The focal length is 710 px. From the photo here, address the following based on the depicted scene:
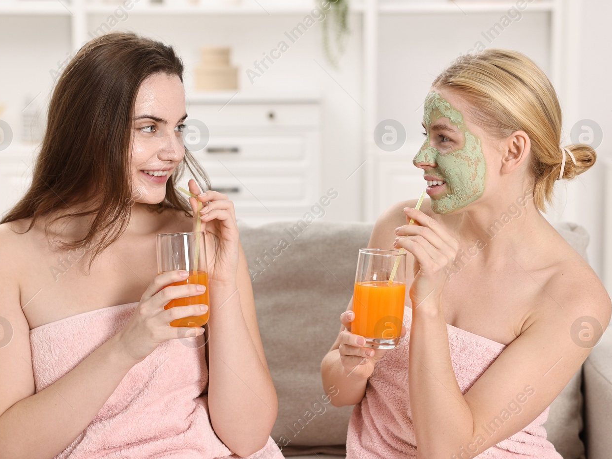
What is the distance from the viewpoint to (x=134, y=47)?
55.5 inches

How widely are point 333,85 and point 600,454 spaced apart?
352 centimetres

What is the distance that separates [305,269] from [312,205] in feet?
8.28

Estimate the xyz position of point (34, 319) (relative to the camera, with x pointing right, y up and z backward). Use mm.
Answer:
(-540, -178, -1404)

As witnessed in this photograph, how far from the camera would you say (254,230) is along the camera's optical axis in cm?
192

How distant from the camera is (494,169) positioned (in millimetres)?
1416

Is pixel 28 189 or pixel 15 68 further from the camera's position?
pixel 15 68

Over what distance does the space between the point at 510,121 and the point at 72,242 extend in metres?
0.91

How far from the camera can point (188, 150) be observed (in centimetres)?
159

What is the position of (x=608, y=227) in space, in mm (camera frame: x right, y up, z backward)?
(1810, 13, -4306)

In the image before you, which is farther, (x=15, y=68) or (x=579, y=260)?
(x=15, y=68)

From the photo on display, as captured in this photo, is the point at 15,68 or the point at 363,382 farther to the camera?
the point at 15,68

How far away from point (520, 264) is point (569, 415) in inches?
20.0

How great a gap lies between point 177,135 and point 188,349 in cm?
44

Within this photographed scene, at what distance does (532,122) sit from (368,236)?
62 cm

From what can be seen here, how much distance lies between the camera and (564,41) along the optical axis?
4.45 metres

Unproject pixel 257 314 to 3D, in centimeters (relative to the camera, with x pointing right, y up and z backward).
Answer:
(-13, -22, -185)

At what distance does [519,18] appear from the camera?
15.2ft

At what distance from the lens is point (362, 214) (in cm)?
474

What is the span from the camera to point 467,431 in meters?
1.28

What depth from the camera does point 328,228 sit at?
194 cm
